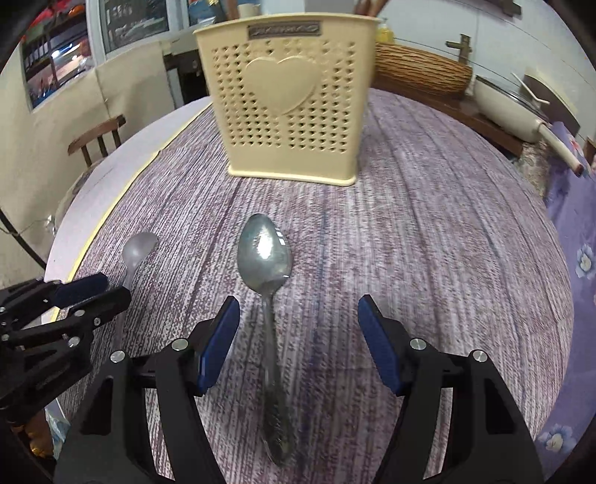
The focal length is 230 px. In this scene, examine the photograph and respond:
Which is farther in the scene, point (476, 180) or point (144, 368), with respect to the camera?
point (476, 180)

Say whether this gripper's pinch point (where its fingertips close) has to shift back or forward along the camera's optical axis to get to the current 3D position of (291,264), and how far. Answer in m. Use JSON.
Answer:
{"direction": "forward", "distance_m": 0.029}

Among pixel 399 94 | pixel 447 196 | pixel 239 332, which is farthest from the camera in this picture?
pixel 399 94

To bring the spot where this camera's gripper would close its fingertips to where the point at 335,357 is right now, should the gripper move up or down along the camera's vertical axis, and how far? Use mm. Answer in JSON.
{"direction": "down", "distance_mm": 31}

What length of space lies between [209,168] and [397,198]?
20.3 centimetres

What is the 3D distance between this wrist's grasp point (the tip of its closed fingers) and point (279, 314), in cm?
1.7

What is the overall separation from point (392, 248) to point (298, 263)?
2.87 inches

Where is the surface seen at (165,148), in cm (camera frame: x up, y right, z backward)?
(13.9, -20.2, -28.6)

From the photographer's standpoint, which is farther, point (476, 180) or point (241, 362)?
point (476, 180)

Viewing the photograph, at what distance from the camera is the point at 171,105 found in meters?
0.771

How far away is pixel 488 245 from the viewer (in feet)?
0.531

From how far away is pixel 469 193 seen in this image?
0.687 feet

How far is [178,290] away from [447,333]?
0.188 meters

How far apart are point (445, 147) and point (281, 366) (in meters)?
0.355

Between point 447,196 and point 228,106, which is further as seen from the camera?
point 447,196

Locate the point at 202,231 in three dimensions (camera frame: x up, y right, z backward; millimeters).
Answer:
(8, -80, -180)

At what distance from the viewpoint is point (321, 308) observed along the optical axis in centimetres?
13.7

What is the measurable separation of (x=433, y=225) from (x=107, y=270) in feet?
0.983

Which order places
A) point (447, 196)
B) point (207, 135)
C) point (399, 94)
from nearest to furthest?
point (447, 196) → point (207, 135) → point (399, 94)

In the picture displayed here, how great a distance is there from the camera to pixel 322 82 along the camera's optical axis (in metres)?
0.137

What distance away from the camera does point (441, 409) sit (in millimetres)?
88

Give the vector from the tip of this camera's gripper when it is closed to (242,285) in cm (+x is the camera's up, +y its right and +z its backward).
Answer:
(0.6, -3.9, -1.9)

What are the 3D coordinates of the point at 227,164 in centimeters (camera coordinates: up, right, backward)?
(8.6, -8.1, -24.2)

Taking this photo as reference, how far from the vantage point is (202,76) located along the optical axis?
66.6 centimetres

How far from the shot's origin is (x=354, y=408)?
9.8 centimetres

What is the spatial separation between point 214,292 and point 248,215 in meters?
0.073

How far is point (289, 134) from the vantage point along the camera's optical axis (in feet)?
0.593
